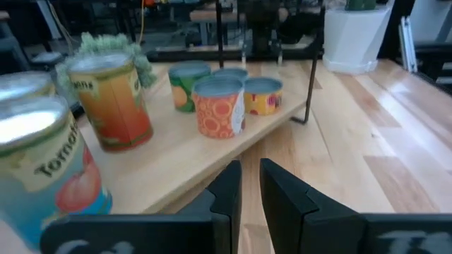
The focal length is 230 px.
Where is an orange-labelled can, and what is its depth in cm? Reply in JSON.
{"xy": [102, 73], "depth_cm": 22.3}
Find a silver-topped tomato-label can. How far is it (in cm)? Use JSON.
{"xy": [52, 188], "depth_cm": 14.9}
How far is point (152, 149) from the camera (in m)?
0.27
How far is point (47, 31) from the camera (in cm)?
366.9
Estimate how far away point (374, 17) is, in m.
0.50
